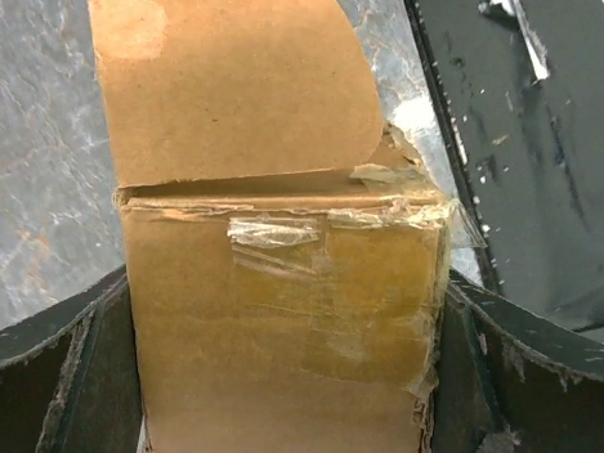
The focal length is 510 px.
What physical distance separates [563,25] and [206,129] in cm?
31.2

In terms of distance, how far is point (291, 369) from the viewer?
0.115 meters

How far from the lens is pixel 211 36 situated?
9.8cm

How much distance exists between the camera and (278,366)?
11.4 cm

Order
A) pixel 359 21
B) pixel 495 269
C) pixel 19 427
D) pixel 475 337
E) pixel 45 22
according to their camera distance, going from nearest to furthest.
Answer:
1. pixel 19 427
2. pixel 475 337
3. pixel 495 269
4. pixel 359 21
5. pixel 45 22

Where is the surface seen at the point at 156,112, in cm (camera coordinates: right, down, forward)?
(-3.0, -2.4, 10.4)

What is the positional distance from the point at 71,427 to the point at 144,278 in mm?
35

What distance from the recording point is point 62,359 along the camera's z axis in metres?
0.083

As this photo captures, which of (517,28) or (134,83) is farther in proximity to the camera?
(517,28)

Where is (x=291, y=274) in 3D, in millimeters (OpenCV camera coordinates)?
(-2, 10, 108)

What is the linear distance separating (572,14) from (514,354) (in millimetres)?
323

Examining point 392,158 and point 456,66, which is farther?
point 456,66

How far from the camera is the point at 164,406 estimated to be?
0.118 meters

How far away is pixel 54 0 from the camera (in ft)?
1.246

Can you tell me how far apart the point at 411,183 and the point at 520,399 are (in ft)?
0.163

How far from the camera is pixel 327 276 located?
0.356 ft

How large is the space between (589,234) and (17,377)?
0.329 metres

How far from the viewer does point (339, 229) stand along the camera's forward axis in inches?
4.14

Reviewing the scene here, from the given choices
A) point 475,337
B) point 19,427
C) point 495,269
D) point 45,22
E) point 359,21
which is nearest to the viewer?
point 19,427

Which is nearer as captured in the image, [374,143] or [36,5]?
[374,143]

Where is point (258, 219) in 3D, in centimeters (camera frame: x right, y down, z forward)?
(-0.9, -0.2, 10.5)

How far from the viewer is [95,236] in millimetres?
363

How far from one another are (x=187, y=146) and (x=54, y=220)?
12.09 inches
